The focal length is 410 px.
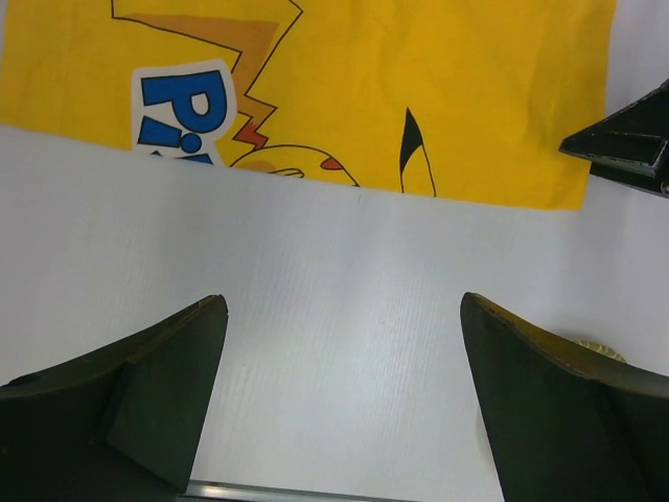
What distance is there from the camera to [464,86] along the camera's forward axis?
393 millimetres

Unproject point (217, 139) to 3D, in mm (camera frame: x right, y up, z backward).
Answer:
(-104, 96, -347)

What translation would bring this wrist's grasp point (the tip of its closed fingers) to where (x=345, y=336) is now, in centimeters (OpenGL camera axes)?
(0.4, -5.9, -22.9)

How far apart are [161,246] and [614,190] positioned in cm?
45.9

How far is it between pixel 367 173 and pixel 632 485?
0.331 m

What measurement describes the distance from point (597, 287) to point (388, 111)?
11.49 inches

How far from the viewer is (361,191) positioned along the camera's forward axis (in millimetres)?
376

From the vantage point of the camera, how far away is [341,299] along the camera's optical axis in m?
0.375

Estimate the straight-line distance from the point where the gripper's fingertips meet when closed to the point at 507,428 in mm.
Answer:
66

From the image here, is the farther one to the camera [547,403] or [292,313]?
[292,313]

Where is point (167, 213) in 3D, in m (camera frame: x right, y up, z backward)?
(-0.144, 0.032, -0.341)

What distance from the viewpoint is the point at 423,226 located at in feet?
1.278

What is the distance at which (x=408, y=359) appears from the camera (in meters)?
0.392

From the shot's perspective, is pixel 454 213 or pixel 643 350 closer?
pixel 454 213

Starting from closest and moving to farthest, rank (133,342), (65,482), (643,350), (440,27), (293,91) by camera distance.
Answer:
(65,482), (133,342), (293,91), (440,27), (643,350)

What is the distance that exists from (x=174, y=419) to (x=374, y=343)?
0.962 feet

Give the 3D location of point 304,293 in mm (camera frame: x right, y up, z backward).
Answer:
(-32, -37, -368)

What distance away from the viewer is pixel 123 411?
0.081m

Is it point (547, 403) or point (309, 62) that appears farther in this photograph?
point (309, 62)

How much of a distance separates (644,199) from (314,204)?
367 millimetres

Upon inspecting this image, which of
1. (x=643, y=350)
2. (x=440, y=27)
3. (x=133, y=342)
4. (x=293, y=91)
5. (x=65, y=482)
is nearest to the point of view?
(x=65, y=482)

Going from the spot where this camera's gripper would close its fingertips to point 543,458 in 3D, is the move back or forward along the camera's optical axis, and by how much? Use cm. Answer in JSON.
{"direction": "back", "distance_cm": 6.2}

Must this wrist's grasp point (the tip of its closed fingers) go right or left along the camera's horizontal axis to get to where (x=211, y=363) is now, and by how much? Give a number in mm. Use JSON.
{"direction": "left", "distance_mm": 43}

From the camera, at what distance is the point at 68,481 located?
0.069m

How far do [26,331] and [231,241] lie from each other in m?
0.175

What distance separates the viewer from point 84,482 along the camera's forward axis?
73 mm

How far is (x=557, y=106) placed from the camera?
1.364 ft
